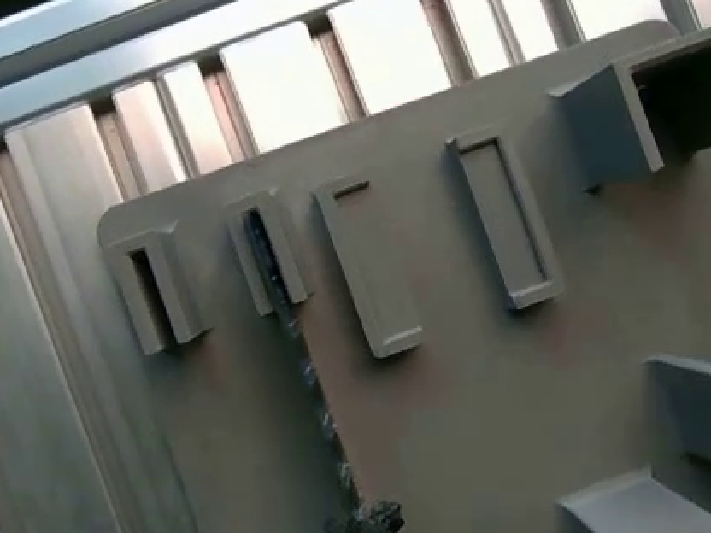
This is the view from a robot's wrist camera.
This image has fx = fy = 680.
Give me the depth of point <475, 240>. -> About 8.9 inches
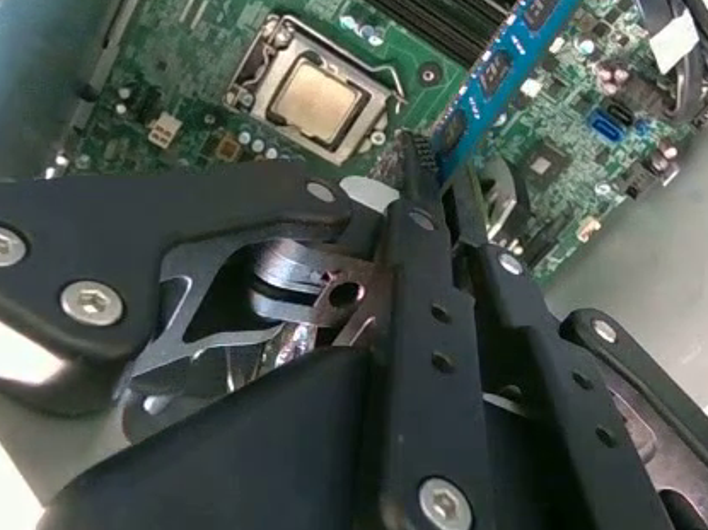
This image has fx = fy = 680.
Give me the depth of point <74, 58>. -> About 11.1 inches
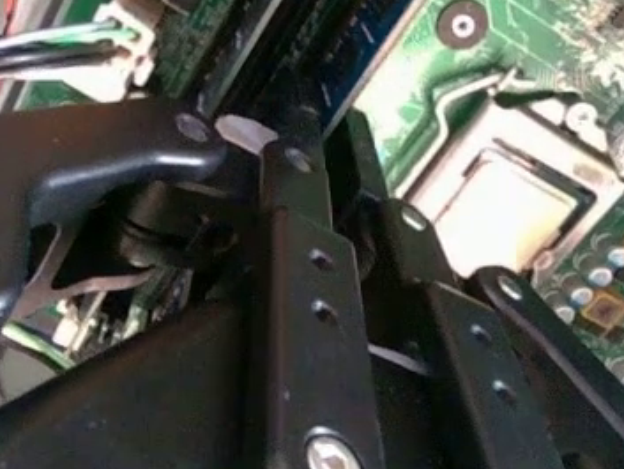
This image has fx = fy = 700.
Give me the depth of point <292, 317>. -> About 3.3 inches
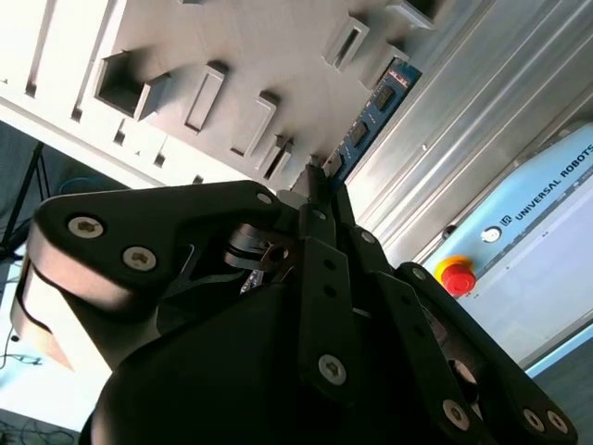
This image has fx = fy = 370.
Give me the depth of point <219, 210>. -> About 4.0 inches
